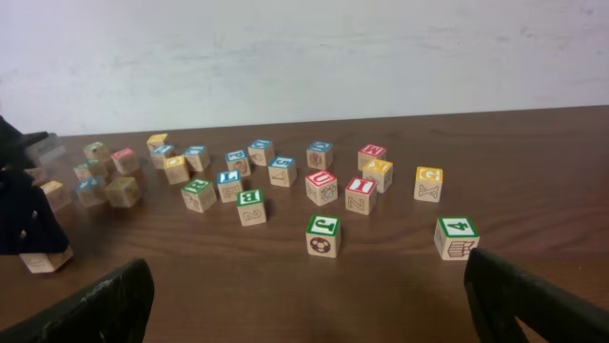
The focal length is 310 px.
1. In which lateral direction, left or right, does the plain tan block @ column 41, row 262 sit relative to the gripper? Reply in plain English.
In the photo, the plain tan block @ column 41, row 262 is found to the left of the gripper.
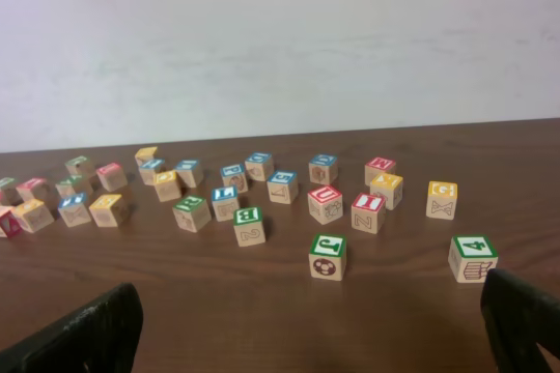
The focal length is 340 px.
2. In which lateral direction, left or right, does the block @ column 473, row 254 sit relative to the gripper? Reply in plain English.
In the photo, the block @ column 473, row 254 is found to the right of the gripper.
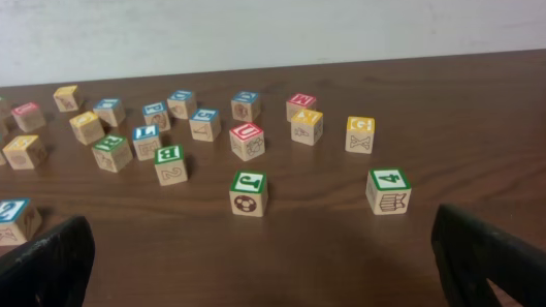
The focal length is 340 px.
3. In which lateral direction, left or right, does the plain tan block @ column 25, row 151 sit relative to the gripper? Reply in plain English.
In the photo, the plain tan block @ column 25, row 151 is found to the left of the gripper.
